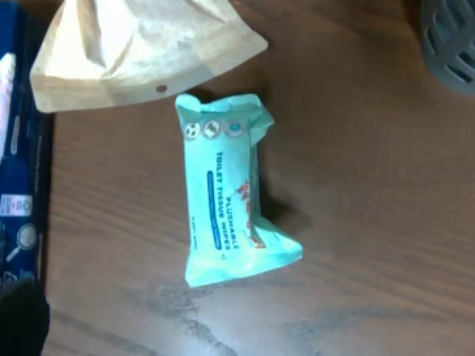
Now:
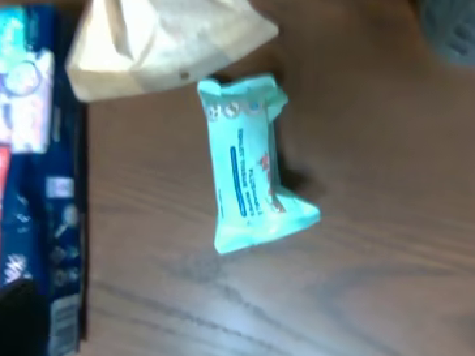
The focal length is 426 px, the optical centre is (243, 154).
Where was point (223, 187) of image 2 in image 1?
[198, 215]
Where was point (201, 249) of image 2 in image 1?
[170, 280]
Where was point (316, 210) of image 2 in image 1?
[298, 246]
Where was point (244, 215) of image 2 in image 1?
[219, 248]
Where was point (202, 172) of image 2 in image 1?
[176, 195]
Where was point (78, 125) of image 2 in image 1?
[43, 135]
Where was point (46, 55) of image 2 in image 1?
[7, 56]
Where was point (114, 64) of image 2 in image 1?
[83, 71]
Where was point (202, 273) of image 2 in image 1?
[170, 306]
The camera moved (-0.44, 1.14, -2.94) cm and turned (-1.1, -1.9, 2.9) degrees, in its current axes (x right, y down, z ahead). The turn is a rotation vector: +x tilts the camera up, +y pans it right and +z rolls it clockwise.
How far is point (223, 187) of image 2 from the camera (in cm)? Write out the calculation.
In image 1: (198, 215)
Lens distortion: small
With the camera's turn undone = (198, 215) rotated by (1.1, 1.9, -2.9) degrees = (215, 208)
Disparity in y = 208 - 187 = 21 px
Pixels from centre = 208 - 154 = 54 px
Depth = (focal length * move down - pixels from centre * move ahead) / disparity = (426 * 1.14 - 54 * (-2.94)) / 21 = (485.64 - (-158.76)) / 21 = 644.4 / 21 = 30.7 cm
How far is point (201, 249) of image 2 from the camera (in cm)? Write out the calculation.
In image 1: (170, 280)
Lens distortion: small
With the camera's turn undone = (170, 280) rotated by (1.1, 1.9, -2.9) degrees = (191, 274)
Disparity in y = 274 - 249 = 25 px
Pixels from centre = 274 - 154 = 120 px
Depth = (focal length * move down - pixels from centre * move ahead) / disparity = (426 * 1.14 - 120 * (-2.94)) / 25 = (485.64 - (-352.8)) / 25 = 838.44 / 25 = 33.5 cm
